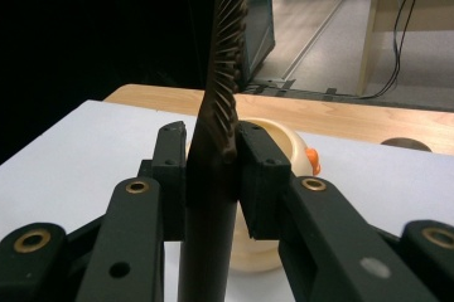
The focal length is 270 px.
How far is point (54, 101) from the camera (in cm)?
107.9
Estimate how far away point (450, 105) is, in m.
1.20
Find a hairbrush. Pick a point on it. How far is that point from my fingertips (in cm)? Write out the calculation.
Where the fingertips would meet: at (211, 171), depth ≈ 11.2 cm
Hairbrush: at (213, 156), depth ≈ 8.8 cm
Forward = object depth − fingertip depth = 8.8 − 11.2 = -2.4 cm
Right of the fingertips ≈ -0.1 cm
Down from the fingertips ≈ -0.7 cm
Total distance = √(forward² + right² + down²) = √((-2.4)² + (-0.1)² + (-0.7)²) = 2.5 cm
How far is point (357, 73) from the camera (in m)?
1.56
